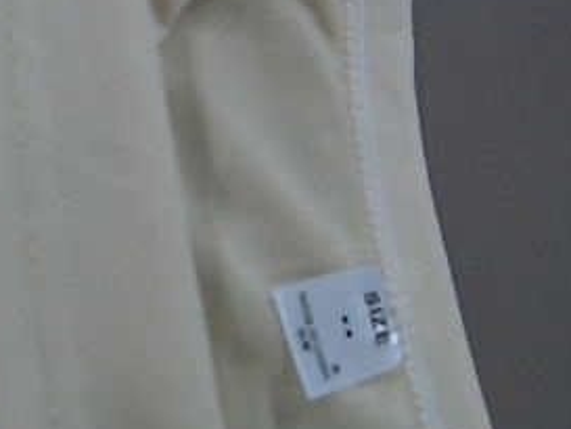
(1) What depth does the camera see the surface at (203, 126) at (m)?
Solution: I'd estimate 0.177 metres.
(2) i need the depth for the surface at (306, 319)
In m, please.
Solution: 0.178 metres from the camera.
(3) How far is the surface at (394, 392) from me, looking through this camera (m)?
Solution: The surface at (394, 392) sits about 0.184 metres away.
(4) Using depth, how far is the surface at (367, 415) from the surface at (394, 392) (m)?
Solution: Best guess: 0.008 metres.
